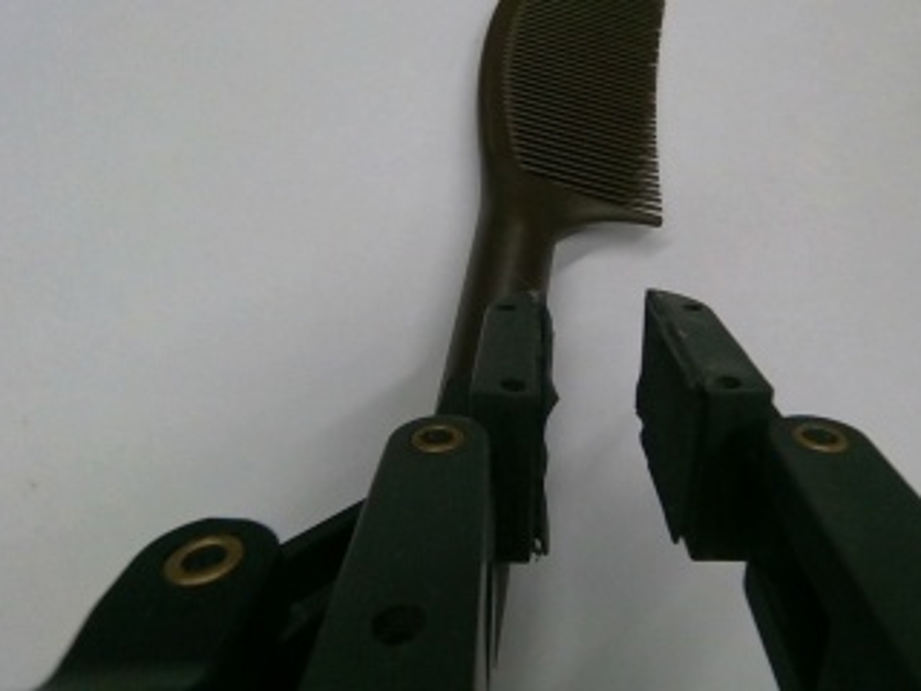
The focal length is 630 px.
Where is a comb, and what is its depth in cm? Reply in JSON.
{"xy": [571, 50], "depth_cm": 18.2}
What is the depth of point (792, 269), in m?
0.166
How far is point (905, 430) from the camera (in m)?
0.150
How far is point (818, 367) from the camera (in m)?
0.154
